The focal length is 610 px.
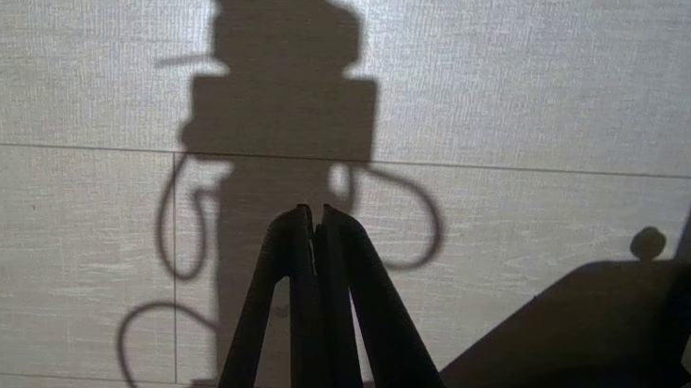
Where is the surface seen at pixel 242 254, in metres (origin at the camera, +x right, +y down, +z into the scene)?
(-0.081, 0.046, 0.464)

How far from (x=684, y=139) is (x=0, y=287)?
1.739 ft

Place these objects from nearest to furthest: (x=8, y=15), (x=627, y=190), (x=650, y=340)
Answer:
(x=8, y=15), (x=627, y=190), (x=650, y=340)

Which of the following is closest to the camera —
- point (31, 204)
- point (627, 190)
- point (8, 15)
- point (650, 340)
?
point (8, 15)

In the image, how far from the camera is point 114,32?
41.1 cm

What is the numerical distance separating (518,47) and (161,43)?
0.24 metres

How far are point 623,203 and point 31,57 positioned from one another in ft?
1.46

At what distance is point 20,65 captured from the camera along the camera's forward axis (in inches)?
16.09

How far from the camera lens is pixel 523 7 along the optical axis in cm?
44.2

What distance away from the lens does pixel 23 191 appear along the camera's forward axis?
43.2 centimetres

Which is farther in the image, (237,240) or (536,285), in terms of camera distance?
(536,285)

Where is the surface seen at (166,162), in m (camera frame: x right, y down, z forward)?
(-0.132, -0.024, 0.439)

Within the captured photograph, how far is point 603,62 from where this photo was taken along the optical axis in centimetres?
45.9

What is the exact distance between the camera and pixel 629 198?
1.606ft

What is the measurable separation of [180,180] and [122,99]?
0.07 meters

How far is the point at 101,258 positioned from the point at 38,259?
0.165 feet

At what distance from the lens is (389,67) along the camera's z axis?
44.1cm

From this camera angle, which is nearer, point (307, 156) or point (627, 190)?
point (307, 156)

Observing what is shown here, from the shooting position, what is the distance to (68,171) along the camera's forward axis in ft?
1.42

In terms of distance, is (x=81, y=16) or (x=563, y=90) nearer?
(x=81, y=16)

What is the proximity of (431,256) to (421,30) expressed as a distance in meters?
0.17

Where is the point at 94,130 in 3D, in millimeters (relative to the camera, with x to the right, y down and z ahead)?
(-182, -47, 426)

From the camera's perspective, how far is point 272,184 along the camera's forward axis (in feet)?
1.49
